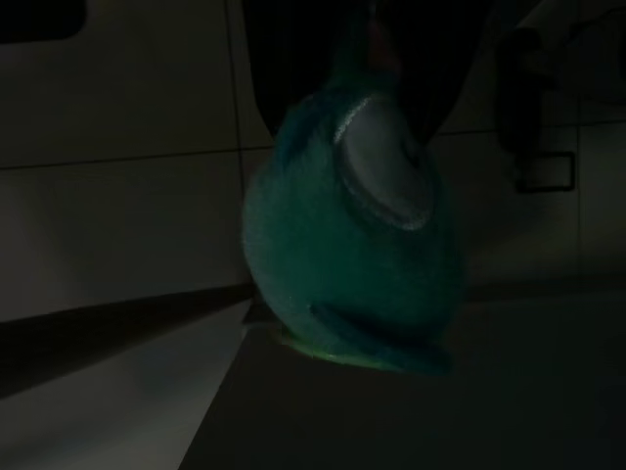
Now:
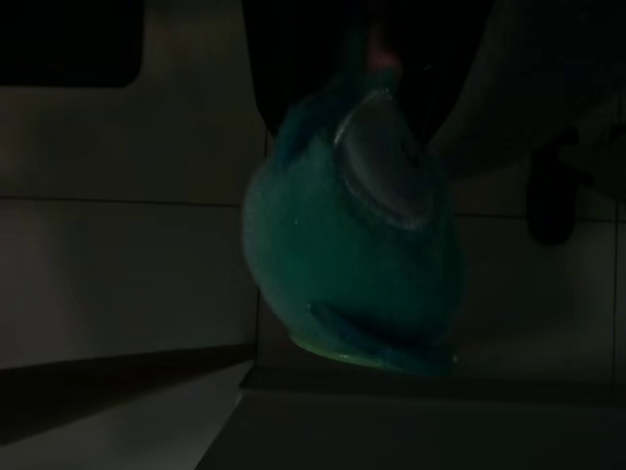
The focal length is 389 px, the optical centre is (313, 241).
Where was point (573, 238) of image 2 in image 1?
[540, 145]
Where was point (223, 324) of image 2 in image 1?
[217, 270]
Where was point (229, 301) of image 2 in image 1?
[219, 246]
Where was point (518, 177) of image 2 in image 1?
[485, 91]
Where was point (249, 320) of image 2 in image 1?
[242, 262]
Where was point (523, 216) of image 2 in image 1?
[492, 129]
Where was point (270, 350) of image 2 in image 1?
hidden
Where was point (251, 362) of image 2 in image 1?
[250, 301]
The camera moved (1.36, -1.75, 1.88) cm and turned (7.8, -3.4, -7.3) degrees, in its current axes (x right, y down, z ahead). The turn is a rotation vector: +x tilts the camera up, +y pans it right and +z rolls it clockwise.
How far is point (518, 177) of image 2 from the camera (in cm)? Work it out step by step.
In image 1: (485, 91)
Lens distortion: small
With the camera's turn undone = (485, 91) rotated by (-7.8, 3.4, 7.3) degrees = (520, 169)
Disparity in y = 169 − 177 = -8 px, too small to triangulate
Estimated depth ≈ 61.9 cm
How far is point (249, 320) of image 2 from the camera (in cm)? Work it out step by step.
In image 1: (242, 262)
Lens distortion: small
With the camera's turn undone = (242, 262) rotated by (-7.8, 3.4, 7.3) degrees = (259, 307)
Disparity in y = 307 − 320 = -13 px
Pixels from centre = 307 − 241 = 66 px
Depth = (focal length × move down − pixels from centre × move ahead) / disparity = (389 × (-1.75) − 66 × 1.88) / (-13) = (-680.75 − 124.08) / (-13) = -804.83 / (-13) = 61.9 cm
